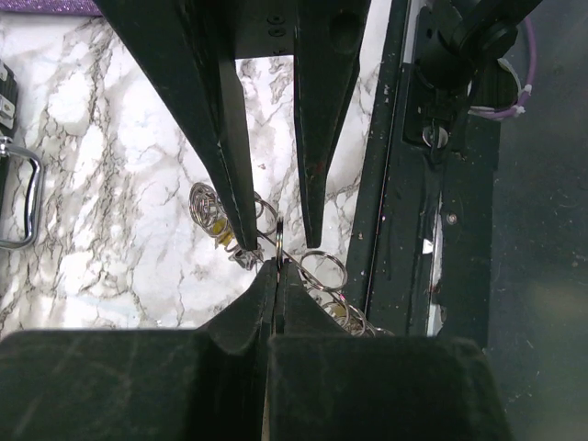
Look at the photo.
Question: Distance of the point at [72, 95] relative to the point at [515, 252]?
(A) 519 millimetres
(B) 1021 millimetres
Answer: (A)

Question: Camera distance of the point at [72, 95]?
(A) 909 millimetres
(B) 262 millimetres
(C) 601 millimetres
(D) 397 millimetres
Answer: (D)

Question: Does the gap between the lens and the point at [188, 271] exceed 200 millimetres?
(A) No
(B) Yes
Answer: (B)

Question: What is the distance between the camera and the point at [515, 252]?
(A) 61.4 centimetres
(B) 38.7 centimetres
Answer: (B)

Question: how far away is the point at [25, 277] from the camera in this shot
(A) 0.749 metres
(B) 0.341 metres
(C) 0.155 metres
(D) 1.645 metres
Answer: (B)

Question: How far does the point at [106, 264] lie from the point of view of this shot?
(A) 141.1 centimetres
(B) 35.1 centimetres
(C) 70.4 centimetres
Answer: (B)

